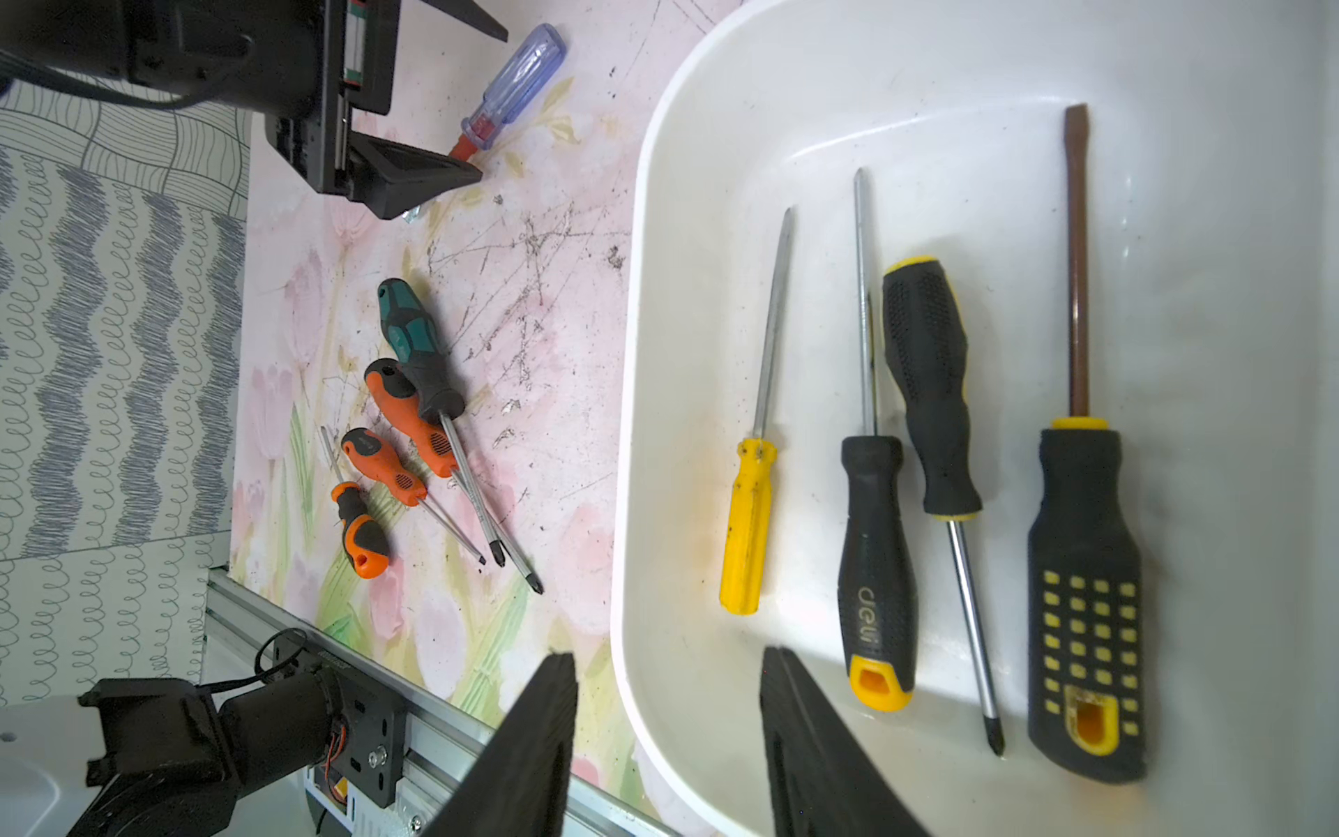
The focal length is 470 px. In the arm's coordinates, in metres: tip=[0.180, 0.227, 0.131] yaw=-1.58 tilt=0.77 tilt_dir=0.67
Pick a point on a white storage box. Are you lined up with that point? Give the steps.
White storage box: pixel (653, 361)
Going straight down, the gripper lands at: (814, 568)
Offset right in the image ≈ -0.043 m
Offset up in the image ≈ 0.076 m
Image right, in the arm's axes = (cos(yaw), sin(yaw)) = (cos(-1.58), sin(-1.58)) = (-0.009, -1.000)
Image up, in the arm's axes = (-sin(yaw), cos(yaw)) = (1.000, -0.009)
Move = offset right × image right + offset up × image up = -0.043 × (-0.009, -1.000) + 0.076 × (1.000, -0.009) = (0.076, 0.042) m
New position = tip + move = (0.180, 0.227) + (0.076, 0.042) = (0.256, 0.269) m
Length of the move = √(0.076² + 0.042²) = 0.087 m
Lined up (within 0.02 m)? 0.087 ≥ 0.02, so no
